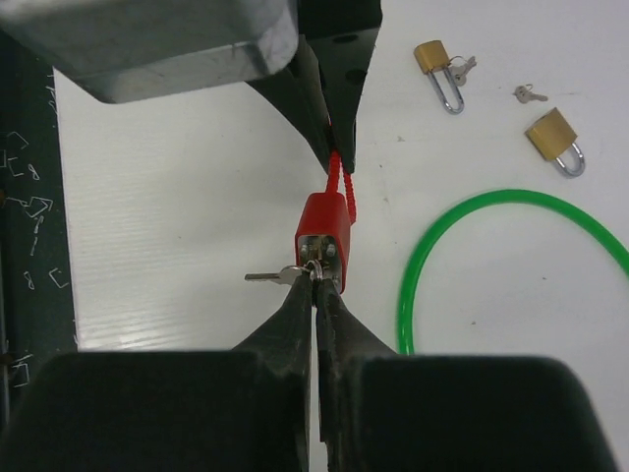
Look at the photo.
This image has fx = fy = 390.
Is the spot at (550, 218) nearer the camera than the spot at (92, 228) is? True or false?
false
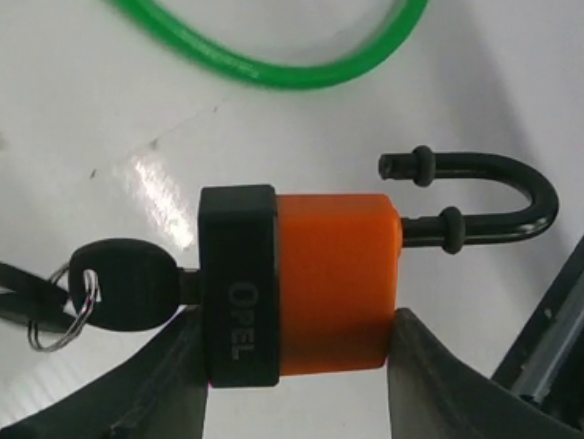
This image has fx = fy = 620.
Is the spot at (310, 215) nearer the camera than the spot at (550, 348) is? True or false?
true
